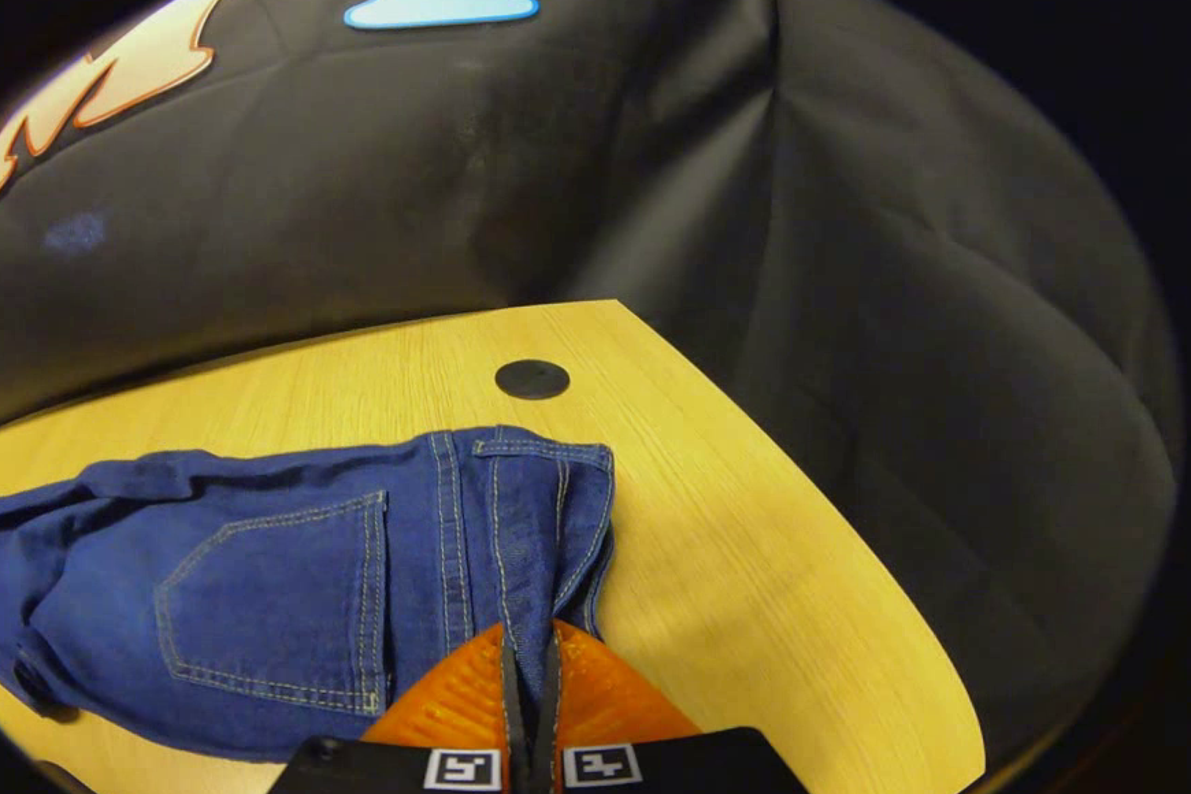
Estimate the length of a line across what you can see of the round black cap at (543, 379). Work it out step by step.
Physical size ≈ 5.9 cm
Opposite edges: (494, 379), (570, 379)
Apparent size = 570 − 494 = 76 px
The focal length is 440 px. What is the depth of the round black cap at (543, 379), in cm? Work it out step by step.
Depth = focal length × physical size / apparent size = 440 × 5.9 / 76 = 34.2 cm
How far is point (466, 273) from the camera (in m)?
0.386
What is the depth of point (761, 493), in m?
0.245
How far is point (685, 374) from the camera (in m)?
0.348
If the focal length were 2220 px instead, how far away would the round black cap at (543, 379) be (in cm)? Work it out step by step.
Depth = focal length × physical size / apparent size = 2220 × 5.9 / 76 = 172.3 cm
